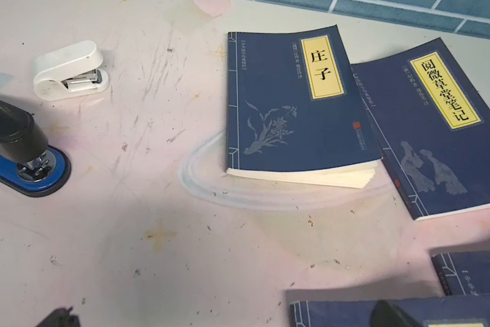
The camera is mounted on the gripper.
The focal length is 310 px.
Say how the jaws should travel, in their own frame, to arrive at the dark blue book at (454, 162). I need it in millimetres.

right: 224 mm, down: 71 mm, forward: 195 mm

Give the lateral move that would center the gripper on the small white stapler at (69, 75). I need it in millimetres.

left: 141 mm

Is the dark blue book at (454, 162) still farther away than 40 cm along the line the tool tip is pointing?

no

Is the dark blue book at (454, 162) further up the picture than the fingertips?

yes

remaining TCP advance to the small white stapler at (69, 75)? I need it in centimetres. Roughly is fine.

21 cm

